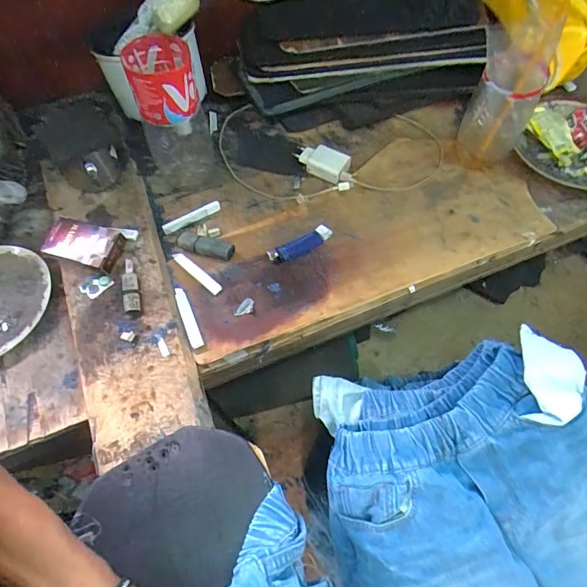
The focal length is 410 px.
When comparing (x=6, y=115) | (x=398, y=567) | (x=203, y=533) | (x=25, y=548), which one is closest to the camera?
(x=25, y=548)

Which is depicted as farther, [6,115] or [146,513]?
[6,115]

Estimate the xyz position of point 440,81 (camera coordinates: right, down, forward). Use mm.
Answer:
(260, -374, 727)

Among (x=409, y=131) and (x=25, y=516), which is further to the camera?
(x=409, y=131)

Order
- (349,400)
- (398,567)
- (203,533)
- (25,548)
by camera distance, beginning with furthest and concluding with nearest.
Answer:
(349,400) > (398,567) > (203,533) > (25,548)

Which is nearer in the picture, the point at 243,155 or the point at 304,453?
the point at 243,155

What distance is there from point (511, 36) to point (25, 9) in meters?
0.721

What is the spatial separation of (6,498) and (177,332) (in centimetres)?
24.3

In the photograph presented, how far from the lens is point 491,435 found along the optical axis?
0.493m

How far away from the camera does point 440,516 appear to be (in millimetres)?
464

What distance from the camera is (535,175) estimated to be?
2.087 feet

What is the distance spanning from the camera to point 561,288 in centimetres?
145.0

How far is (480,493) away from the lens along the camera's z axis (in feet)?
1.645

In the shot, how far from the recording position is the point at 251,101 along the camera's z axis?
719 mm

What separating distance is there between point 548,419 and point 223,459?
1.206 feet

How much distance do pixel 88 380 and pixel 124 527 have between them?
0.170 metres

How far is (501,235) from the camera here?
23.19 inches

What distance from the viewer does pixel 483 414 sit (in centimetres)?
49.4

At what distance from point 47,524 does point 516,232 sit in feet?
2.071

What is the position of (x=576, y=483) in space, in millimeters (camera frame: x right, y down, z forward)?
(352, 236, 513)

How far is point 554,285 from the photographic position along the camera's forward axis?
144.5 centimetres

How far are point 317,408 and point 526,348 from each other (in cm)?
27.5

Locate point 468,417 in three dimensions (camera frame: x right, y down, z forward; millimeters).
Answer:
(208, 148, 491)
